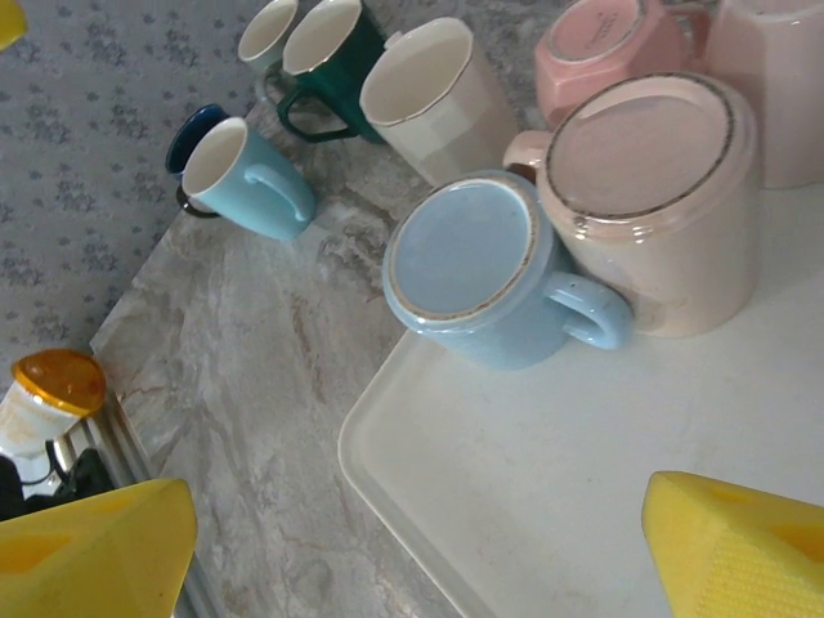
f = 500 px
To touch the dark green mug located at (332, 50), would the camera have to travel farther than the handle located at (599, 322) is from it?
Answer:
Yes
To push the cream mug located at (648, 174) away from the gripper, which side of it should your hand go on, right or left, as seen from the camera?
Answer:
Left
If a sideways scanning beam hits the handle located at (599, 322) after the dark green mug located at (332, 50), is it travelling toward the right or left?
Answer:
Right
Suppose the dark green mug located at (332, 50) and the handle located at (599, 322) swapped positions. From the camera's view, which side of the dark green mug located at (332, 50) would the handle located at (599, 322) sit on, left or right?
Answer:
Left
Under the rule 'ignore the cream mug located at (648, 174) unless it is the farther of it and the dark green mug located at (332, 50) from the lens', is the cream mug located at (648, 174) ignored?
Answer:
Yes
